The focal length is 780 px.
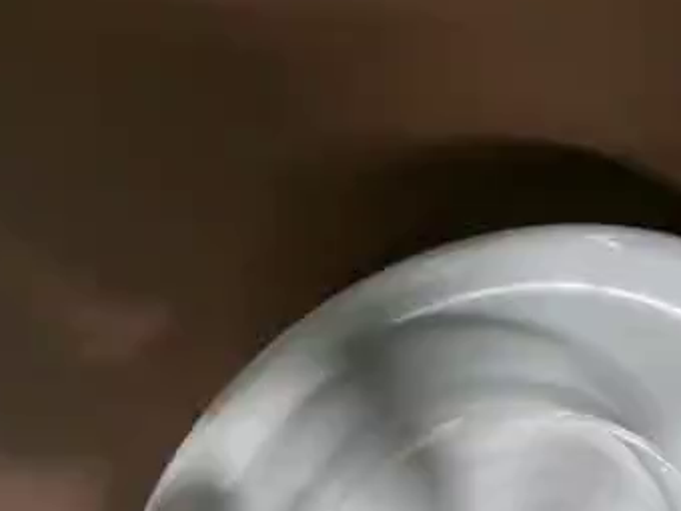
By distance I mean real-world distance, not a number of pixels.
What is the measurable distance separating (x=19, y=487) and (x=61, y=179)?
0.204 ft

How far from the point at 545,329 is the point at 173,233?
80mm

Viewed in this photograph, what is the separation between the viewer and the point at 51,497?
6.26 inches

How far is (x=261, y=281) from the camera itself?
16.2cm

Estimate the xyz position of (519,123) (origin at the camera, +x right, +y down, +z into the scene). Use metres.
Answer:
(0.038, -0.028, 0.166)

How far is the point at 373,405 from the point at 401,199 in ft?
0.143

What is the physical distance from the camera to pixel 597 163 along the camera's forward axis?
0.167 metres

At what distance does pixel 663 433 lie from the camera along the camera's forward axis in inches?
6.58

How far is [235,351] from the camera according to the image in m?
0.162

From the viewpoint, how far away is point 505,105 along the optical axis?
16.5cm

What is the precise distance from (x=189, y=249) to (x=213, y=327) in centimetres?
1.6

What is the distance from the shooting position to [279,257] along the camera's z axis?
16.2 cm

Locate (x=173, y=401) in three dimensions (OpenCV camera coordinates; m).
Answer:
(-0.034, 0.030, 0.161)

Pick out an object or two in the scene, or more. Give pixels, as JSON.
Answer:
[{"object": "inner ring", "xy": [499, 501]}]

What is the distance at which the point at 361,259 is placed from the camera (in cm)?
16.4
